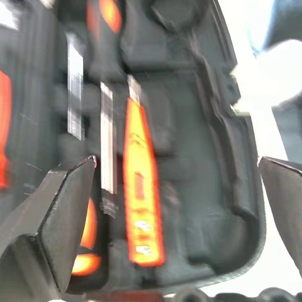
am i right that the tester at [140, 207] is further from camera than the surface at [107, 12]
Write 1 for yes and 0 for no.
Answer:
0
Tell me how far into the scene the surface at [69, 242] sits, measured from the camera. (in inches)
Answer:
It's about 3 in away.
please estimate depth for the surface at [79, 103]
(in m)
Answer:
Depth: 0.17 m.
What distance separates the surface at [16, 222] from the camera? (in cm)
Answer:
It's roughly 6 cm from the lens.
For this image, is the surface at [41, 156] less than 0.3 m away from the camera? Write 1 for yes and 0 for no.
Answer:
1
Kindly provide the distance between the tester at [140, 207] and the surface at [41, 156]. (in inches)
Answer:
approx 3 in
